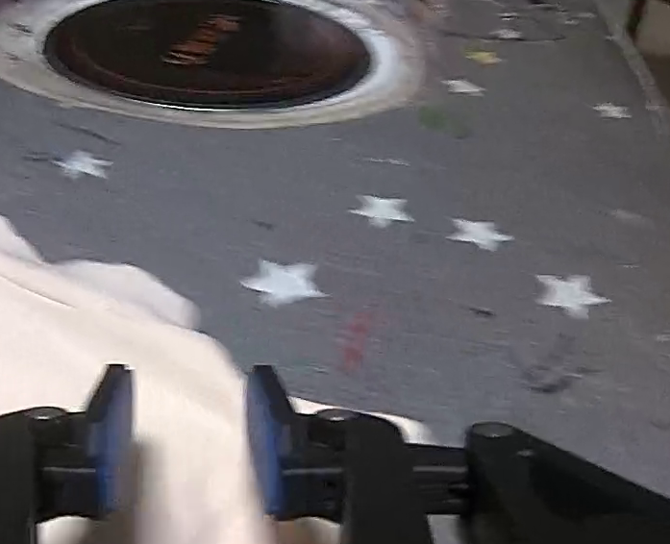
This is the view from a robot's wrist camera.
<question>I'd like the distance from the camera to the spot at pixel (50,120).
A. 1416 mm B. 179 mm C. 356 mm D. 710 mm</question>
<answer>C.</answer>
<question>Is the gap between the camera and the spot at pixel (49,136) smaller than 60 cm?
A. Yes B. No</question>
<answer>A.</answer>
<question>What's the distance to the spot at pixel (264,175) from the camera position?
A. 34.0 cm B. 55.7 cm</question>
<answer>A.</answer>
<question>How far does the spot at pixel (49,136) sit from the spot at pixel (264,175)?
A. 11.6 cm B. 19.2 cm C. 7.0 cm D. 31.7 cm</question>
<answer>A.</answer>
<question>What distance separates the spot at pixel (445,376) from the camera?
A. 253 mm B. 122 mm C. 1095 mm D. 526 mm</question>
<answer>A.</answer>
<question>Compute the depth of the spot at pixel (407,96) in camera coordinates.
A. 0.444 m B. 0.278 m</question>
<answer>A.</answer>
